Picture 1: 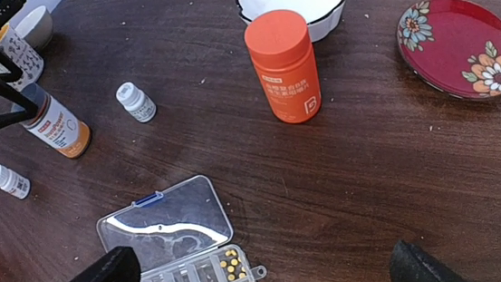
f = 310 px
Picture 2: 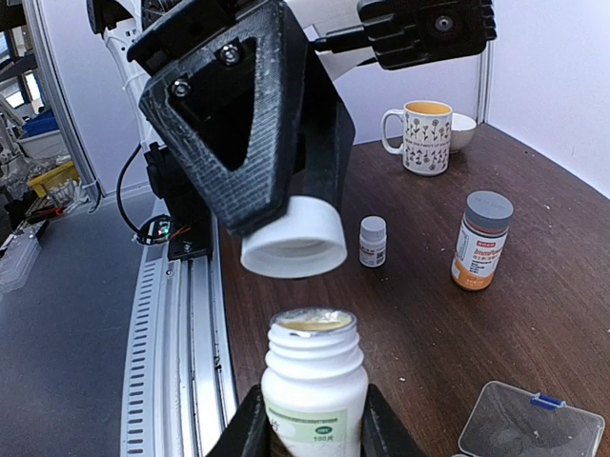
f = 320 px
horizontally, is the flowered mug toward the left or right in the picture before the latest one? left
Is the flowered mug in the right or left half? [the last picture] right
